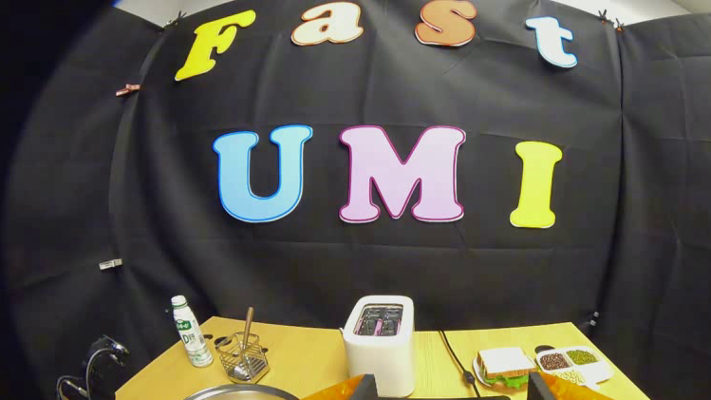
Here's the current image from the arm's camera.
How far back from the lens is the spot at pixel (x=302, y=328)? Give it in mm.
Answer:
818 millimeters
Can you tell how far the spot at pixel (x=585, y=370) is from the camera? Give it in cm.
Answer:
39.7 centimeters
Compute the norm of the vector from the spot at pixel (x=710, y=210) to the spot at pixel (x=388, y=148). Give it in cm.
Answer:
101.9 centimeters
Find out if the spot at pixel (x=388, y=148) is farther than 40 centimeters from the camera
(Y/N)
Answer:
Y
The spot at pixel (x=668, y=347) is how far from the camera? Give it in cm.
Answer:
44.9 centimeters
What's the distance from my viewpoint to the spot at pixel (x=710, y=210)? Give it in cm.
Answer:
41.3 centimeters
